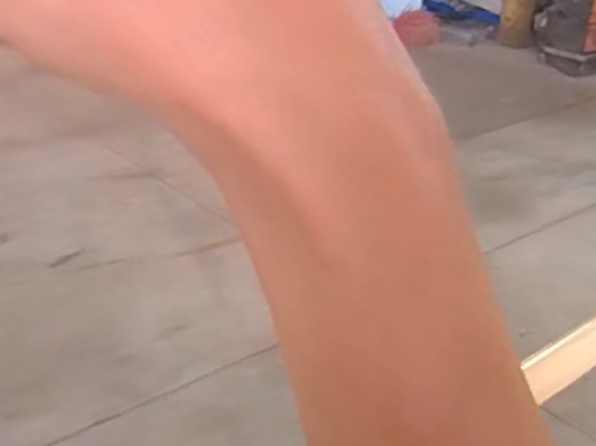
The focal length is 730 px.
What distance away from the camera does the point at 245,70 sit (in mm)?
110

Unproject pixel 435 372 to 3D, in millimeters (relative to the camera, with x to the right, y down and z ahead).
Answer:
(22, 24, 113)

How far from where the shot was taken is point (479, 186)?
2.44m

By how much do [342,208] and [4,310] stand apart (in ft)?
6.77

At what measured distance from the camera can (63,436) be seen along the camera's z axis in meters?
1.56

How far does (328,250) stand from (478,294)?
0.03 meters

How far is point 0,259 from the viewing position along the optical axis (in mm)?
2239

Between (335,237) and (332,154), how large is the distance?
13 mm

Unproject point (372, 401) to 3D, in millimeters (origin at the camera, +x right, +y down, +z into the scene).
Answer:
(12, 29, 116)

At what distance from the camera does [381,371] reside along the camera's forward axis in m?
0.11

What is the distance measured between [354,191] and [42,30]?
50 millimetres

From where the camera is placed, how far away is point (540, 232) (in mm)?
2310

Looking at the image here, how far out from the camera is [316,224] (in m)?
0.11

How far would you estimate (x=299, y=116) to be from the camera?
0.362 ft

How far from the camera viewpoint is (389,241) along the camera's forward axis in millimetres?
112

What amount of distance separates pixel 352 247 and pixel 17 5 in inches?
2.29

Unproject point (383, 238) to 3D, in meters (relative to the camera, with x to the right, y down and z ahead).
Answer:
(0.013, 0.002, 0.112)
